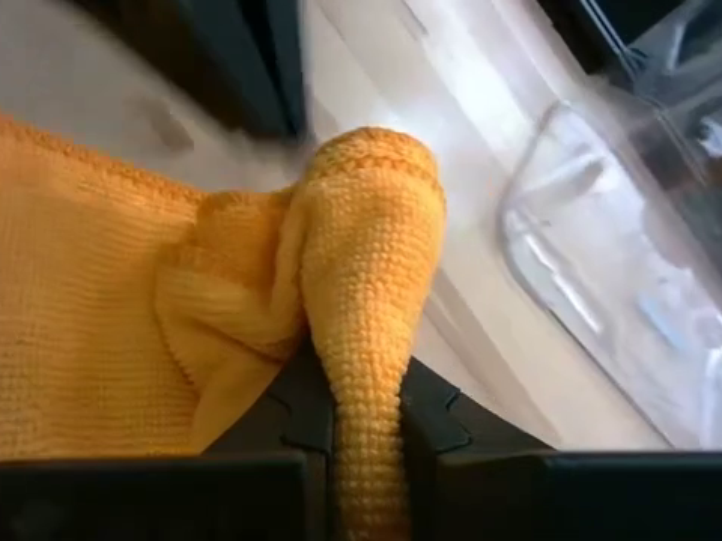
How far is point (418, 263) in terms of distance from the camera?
0.307 ft

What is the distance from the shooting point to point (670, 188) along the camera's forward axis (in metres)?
0.33

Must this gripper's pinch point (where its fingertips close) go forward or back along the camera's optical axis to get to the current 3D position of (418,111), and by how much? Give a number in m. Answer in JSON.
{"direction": "forward", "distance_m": 0.104}

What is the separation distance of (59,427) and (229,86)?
0.08 m

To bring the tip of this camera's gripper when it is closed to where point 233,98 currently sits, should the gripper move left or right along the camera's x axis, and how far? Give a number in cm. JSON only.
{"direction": "left", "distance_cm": 2.4}

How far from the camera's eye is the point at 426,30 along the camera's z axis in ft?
0.78

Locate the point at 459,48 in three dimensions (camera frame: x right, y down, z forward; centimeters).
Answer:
(4.9, -11.1, 25.0)

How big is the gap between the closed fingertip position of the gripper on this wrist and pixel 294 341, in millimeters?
17

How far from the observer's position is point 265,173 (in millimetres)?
156

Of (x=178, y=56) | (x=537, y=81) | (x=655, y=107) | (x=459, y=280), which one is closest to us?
(x=178, y=56)

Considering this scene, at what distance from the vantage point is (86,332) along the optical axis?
10.4 centimetres

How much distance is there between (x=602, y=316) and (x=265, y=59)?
21.1cm

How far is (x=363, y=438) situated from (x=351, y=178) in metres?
0.05

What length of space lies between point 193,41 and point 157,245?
5.2cm

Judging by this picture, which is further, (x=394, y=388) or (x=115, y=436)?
(x=115, y=436)

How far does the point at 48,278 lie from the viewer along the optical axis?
0.337 feet

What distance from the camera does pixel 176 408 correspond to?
0.11 metres

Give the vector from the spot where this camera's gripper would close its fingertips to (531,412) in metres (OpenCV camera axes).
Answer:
(0.065, 0.036, 0.084)

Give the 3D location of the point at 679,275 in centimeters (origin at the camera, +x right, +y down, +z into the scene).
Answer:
(18.5, 0.3, 30.4)

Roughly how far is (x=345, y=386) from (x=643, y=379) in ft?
0.72

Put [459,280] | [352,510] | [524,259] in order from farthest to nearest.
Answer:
[524,259]
[459,280]
[352,510]

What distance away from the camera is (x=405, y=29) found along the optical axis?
0.23 m

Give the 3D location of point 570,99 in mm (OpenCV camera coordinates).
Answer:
(123, -101, 301)

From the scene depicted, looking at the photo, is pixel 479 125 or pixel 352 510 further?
pixel 479 125

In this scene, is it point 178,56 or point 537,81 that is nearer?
point 178,56

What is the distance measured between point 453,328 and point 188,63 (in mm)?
129

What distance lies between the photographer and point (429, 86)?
0.735 ft
